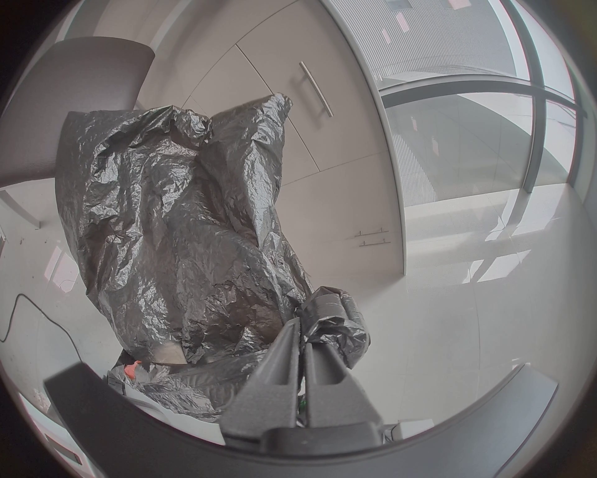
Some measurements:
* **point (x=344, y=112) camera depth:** 13.1 in
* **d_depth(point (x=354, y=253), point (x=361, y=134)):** 18.5 in
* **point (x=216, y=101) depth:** 14.0 in
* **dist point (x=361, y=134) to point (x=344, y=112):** 2.9 in
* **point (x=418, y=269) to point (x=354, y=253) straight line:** 17.7 in
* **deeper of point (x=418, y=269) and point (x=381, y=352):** Point (x=418, y=269)
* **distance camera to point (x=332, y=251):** 34.4 in
